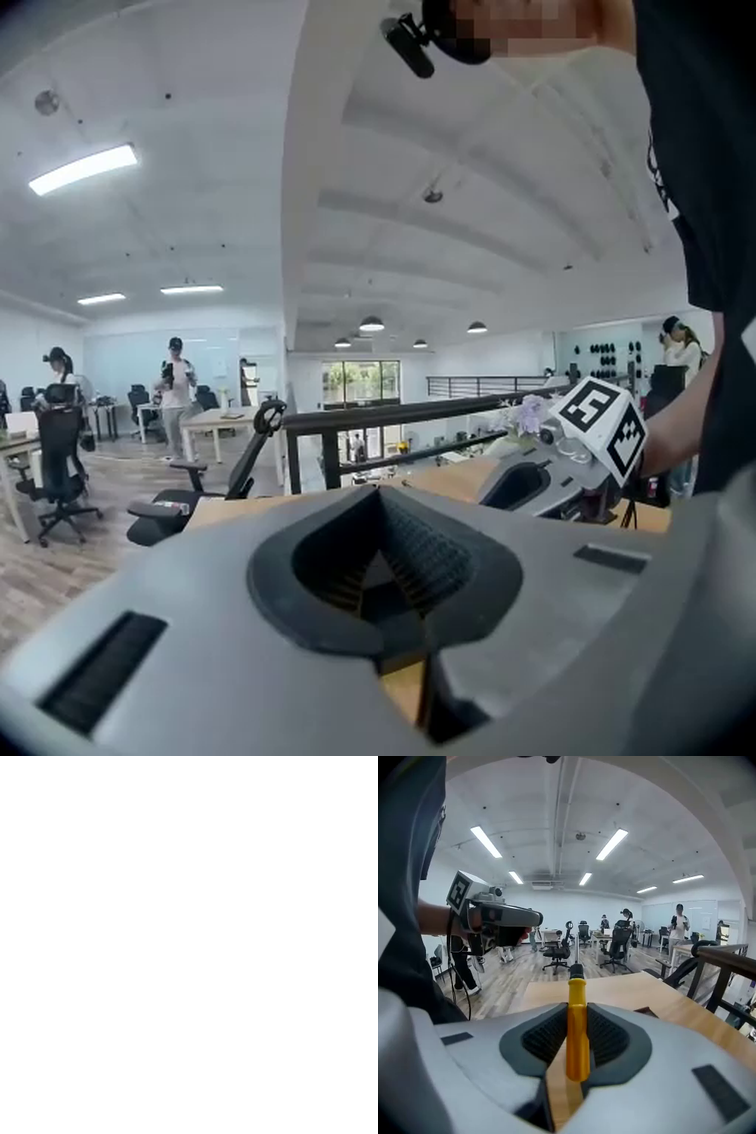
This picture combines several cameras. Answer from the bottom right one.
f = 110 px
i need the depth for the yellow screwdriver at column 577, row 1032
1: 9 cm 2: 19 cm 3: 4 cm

1

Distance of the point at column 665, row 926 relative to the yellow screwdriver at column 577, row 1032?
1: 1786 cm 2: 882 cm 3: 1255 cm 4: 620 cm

4

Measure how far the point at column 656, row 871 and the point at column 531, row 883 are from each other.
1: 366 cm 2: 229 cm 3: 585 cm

3

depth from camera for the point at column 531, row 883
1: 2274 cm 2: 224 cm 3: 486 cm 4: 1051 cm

3

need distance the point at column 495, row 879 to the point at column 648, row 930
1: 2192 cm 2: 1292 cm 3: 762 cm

3

